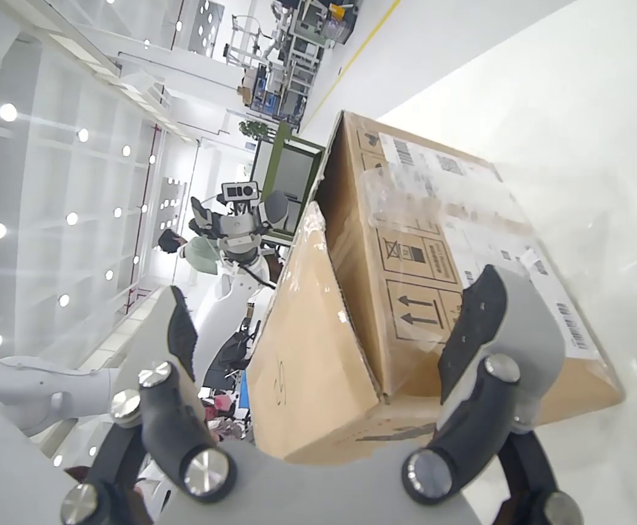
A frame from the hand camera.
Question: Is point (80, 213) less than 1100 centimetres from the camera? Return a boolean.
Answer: True

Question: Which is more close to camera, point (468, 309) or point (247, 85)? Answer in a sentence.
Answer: Between point (468, 309) and point (247, 85), the one that comes first in depth is point (468, 309).

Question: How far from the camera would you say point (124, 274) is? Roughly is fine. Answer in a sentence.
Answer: The camera sees point (124, 274) at a depth of 670 centimetres.

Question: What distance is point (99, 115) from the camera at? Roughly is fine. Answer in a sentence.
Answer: The image puts point (99, 115) at a depth of 521 centimetres.

